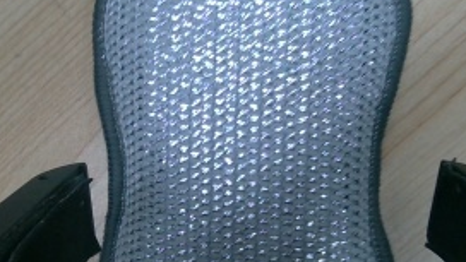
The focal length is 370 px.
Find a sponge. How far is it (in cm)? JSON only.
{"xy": [247, 122], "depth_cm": 10.3}
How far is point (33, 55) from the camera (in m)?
0.140
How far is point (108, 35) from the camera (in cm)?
10.6
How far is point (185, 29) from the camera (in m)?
0.102
